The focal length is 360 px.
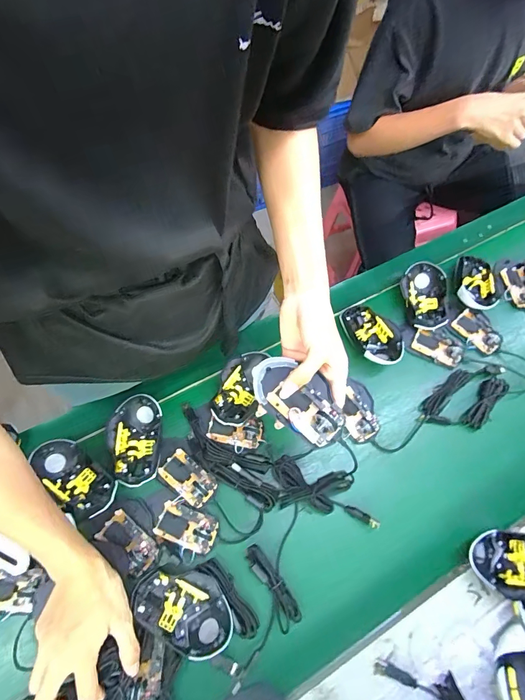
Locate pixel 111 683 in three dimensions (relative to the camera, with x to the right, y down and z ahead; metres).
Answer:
(-0.168, 0.371, 0.401)

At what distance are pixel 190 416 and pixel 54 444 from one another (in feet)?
0.617

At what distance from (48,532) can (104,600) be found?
104 millimetres

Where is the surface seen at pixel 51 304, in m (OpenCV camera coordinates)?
(-0.173, -0.038, 0.297)

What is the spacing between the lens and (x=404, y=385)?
0.584 meters

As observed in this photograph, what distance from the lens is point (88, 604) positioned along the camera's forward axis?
385 mm

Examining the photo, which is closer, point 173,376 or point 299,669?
point 299,669

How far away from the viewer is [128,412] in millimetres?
527

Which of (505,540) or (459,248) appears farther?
(459,248)

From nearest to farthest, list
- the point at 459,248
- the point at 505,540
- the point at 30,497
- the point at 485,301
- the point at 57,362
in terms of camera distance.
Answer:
1. the point at 30,497
2. the point at 57,362
3. the point at 505,540
4. the point at 485,301
5. the point at 459,248

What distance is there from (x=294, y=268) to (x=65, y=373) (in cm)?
29.6

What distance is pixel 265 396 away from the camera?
1.323ft

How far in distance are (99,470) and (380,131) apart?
856mm

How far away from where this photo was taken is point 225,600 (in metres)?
0.436

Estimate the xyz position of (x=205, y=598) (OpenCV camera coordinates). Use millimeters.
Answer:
(-70, 308, 446)

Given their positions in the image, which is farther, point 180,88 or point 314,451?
point 314,451

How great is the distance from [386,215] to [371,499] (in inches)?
26.95

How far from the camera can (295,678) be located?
1.427 feet

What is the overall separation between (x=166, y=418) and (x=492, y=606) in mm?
496

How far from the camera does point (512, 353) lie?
0.606 meters

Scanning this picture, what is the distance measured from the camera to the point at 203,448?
522 millimetres

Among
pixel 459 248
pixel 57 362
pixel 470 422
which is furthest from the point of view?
pixel 459 248

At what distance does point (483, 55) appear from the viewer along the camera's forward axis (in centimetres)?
73.6
